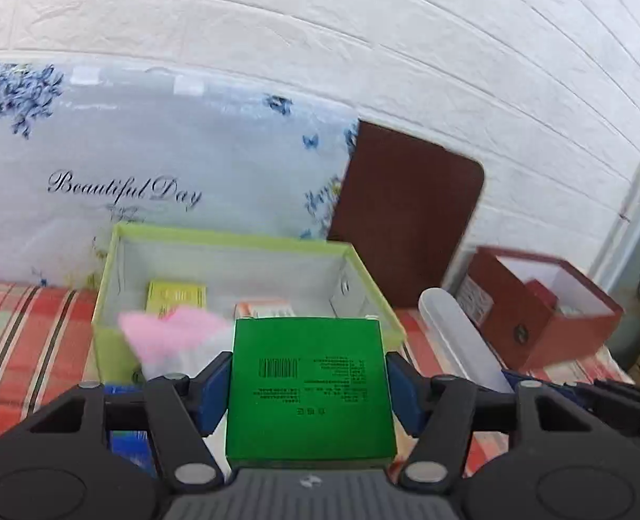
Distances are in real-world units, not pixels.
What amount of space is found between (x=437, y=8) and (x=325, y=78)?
166 millimetres

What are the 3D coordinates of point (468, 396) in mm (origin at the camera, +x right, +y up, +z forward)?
(37, -34, 89)

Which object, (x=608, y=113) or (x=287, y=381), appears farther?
(x=608, y=113)

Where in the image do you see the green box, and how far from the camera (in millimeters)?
(311, 390), 125 millimeters

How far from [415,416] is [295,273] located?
1.240 ft

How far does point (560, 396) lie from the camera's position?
8.3 cm

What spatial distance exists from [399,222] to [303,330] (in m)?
0.373

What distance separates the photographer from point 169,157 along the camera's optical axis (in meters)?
0.365

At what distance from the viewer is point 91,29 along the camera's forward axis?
0.289 m

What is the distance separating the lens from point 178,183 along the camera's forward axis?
0.381 meters

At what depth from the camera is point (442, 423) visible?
7.7 centimetres

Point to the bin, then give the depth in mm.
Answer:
(368,287), 423 mm

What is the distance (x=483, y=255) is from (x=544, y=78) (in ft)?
0.952

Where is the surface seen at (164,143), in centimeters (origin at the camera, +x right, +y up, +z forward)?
(-15.4, 11.6, 35.6)

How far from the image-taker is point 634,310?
0.952m

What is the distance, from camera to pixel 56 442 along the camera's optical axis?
0.057 meters

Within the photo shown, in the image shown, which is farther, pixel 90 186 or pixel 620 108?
pixel 620 108

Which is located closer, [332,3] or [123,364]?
[123,364]

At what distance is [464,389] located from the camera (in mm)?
94
